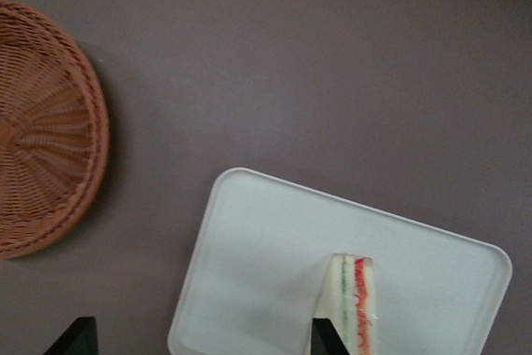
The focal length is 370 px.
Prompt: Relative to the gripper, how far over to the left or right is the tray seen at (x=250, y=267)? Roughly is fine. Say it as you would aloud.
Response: Three centimetres right.

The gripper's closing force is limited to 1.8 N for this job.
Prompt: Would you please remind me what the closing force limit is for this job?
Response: 1.8 N

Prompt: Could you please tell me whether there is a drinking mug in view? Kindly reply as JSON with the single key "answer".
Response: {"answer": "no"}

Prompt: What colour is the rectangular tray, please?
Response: White

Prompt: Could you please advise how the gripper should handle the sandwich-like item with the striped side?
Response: Grip it gently and keep it level, so that it isn't squashed and its layers stay together.

